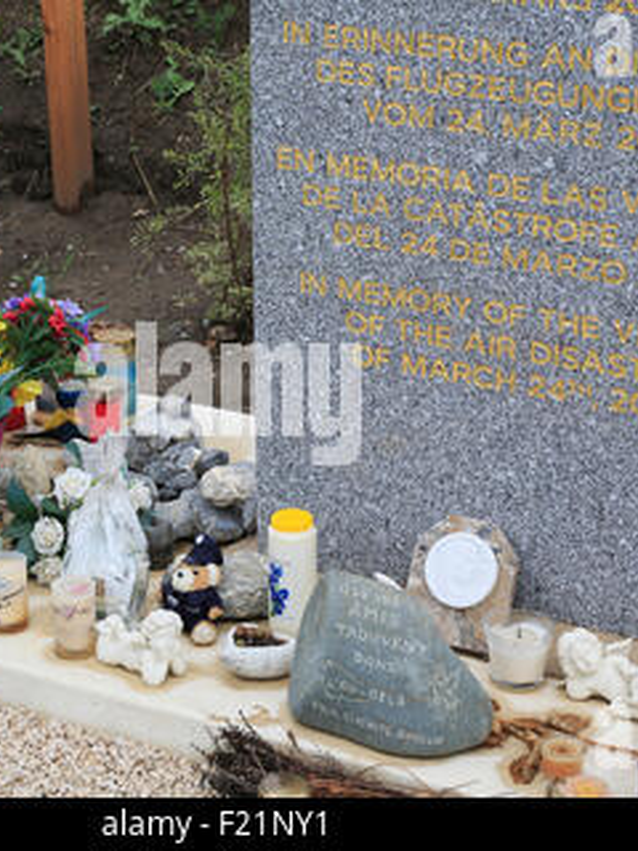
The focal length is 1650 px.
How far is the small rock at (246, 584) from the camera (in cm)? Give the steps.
Endpoints: (243, 549), (243, 620)
Physical size ≈ 18.7 cm
Size in pixels = 620 − 549 = 71 px
Depth = focal length × physical size / size in pixels = 1650 × 18.7 / 71 = 434.6 cm
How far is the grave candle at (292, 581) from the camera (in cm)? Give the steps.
Endpoints: (292, 506), (292, 638)
Physical size ≈ 33.8 cm
Size in pixels = 638 − 506 = 132 px
Depth = focal length × physical size / size in pixels = 1650 × 33.8 / 132 = 422.5 cm
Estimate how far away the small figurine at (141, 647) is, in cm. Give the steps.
Endpoints: (94, 652), (187, 652)
Physical size ≈ 22.8 cm
Size in pixels = 187 − 94 = 93 px
Depth = focal length × physical size / size in pixels = 1650 × 22.8 / 93 = 404.5 cm
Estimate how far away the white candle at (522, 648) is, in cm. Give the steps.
Endpoints: (518, 616), (518, 689)
Physical size ≈ 17.7 cm
Size in pixels = 689 − 616 = 73 px
Depth = focal length × physical size / size in pixels = 1650 × 17.7 / 73 = 400.1 cm
